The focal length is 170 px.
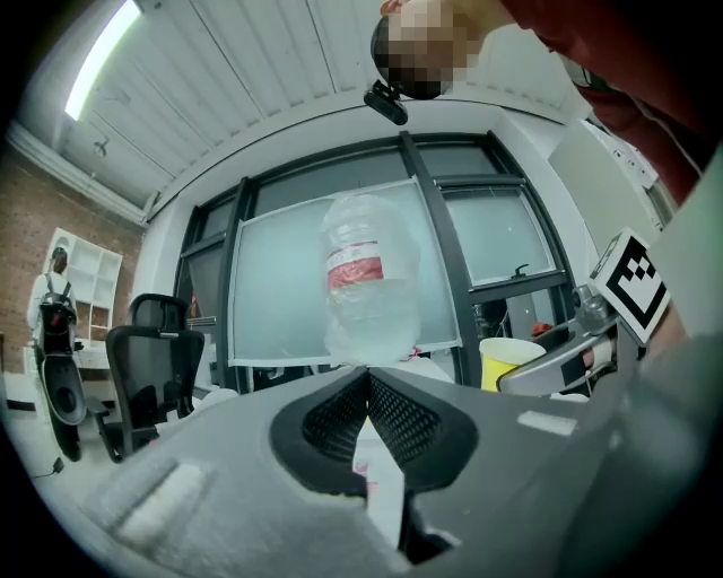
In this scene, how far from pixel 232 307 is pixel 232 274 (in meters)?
0.274

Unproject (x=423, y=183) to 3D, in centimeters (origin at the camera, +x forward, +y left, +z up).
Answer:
(105.6, -41.1, 72.7)

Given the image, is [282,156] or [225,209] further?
[225,209]

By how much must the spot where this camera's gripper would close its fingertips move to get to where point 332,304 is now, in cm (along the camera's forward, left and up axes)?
(29.1, 8.4, 1.1)

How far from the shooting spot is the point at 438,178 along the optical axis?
1.037 metres

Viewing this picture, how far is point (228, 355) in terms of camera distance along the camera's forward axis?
3.462ft

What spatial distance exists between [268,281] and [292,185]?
100.7cm

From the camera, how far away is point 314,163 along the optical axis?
141.2cm

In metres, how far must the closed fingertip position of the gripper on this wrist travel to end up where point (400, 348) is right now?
0.308

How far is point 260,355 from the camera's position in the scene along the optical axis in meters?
1.070

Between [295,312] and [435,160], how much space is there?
1.760m

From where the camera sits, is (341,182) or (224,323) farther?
(341,182)

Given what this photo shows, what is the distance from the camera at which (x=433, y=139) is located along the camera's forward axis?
1.253 meters

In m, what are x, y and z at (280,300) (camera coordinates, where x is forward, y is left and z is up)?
(1.124, 0.588, -0.100)

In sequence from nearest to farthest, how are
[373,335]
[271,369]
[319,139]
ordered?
1. [373,335]
2. [271,369]
3. [319,139]

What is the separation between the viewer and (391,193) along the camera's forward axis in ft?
3.857

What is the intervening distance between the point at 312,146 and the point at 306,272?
4.002 ft

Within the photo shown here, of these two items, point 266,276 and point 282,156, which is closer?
point 266,276

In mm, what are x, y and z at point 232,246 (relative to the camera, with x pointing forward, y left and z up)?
(1238, 1143, 347)

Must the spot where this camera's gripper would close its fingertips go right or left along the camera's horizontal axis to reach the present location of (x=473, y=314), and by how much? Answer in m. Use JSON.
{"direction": "right", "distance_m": 0.592}

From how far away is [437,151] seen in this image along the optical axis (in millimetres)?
1322

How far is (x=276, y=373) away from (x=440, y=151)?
238.1cm

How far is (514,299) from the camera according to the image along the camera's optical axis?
923 mm

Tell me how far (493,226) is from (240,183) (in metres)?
2.339

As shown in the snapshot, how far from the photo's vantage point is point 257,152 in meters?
1.214

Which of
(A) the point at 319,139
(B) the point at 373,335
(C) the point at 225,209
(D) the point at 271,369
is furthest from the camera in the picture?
(C) the point at 225,209

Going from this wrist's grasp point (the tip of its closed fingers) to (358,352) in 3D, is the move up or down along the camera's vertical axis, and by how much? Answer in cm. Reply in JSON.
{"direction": "down", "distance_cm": 9.4}
